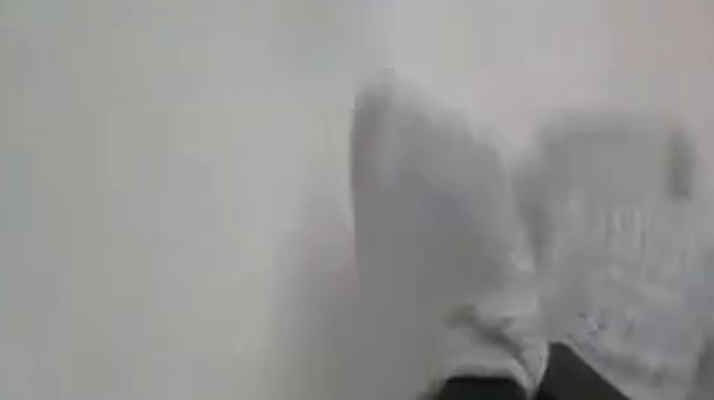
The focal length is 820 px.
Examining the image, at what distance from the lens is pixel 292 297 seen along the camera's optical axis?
0.290 metres

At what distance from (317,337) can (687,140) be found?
16.5 cm

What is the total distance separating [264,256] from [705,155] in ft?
0.578

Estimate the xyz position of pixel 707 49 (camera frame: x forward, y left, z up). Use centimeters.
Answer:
(33.9, -14.9, 6.4)

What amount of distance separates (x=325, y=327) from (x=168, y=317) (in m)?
0.054

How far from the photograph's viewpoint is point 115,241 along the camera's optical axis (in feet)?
0.991

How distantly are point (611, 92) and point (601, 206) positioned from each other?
0.215ft

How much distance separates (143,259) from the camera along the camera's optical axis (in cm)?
29.9

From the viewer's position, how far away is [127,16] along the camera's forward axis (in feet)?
1.123

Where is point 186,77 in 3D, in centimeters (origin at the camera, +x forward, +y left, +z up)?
(33.1, 6.5, 4.7)

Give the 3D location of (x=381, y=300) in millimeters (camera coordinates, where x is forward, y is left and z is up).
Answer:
(288, -9, -35)

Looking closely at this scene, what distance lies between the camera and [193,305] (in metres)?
0.290

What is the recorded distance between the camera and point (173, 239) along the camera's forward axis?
0.991 ft

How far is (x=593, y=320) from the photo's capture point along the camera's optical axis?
26.6 centimetres

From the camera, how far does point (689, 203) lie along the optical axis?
0.299 metres

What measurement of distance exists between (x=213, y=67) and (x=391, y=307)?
121 mm

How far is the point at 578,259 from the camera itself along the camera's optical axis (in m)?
0.276

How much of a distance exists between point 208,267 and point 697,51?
218mm
